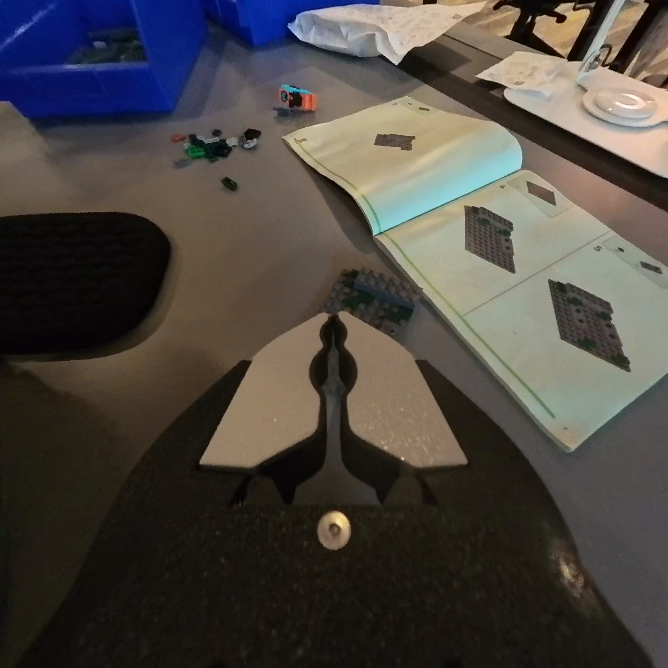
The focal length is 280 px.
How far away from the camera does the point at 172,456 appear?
0.066m

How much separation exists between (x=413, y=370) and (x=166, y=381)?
0.171 metres

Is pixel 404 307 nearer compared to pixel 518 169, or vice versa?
pixel 404 307

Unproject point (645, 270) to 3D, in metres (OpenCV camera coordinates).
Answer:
(0.244, -0.050, 0.219)

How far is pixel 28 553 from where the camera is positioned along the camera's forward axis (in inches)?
5.76

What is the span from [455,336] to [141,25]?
0.421 metres

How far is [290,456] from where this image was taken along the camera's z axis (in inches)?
2.62

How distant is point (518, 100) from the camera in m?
0.342

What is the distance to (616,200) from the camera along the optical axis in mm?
260

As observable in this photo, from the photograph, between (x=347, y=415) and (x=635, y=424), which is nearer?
(x=347, y=415)

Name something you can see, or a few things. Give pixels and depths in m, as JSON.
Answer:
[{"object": "booklet", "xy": [506, 260], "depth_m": 0.226}, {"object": "table", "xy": [253, 235], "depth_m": 0.251}]

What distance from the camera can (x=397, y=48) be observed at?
0.353 meters

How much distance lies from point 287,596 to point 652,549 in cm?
20.5

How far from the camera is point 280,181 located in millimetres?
285

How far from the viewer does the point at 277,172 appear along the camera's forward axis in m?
0.293

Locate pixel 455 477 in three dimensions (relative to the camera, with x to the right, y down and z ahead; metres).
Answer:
(0.027, 0.032, 0.062)

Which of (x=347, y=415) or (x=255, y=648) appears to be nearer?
(x=255, y=648)

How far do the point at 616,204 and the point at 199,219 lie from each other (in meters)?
0.386
